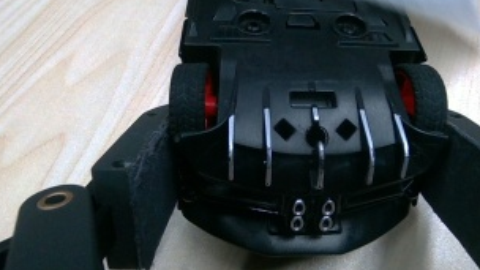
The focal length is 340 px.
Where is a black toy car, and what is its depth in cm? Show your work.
Pixel: (307, 103)
Edges: (172, 77), (443, 129)
Span in pixels = sqrt((443 - 172)^2 + (129 - 77)^2) = 276 px
Actual span ≈ 6.1 cm
Distance = focal length * actual span / span in pixels = 340 * 6.1 / 276 = 7.5 cm
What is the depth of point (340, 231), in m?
0.077
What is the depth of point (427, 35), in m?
0.138
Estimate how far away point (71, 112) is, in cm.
13.2
